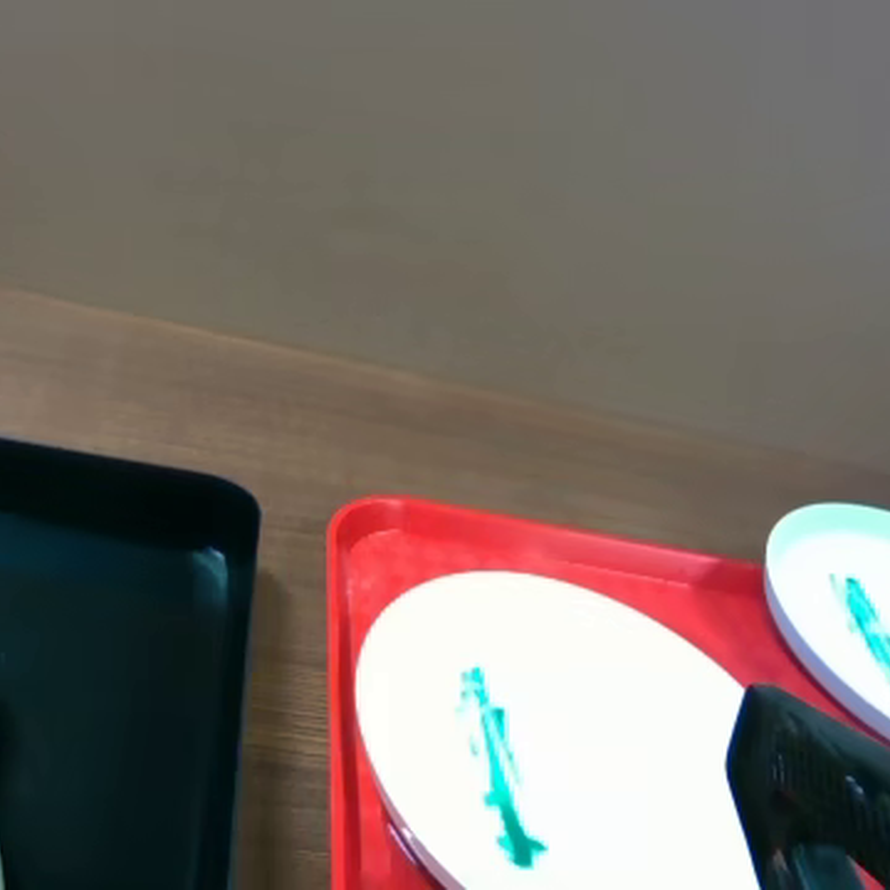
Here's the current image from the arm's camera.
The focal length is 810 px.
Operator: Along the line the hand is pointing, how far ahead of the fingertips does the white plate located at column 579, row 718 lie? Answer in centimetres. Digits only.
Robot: 19
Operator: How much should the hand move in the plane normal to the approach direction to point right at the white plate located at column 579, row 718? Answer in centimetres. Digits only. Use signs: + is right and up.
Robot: (+11, -18)
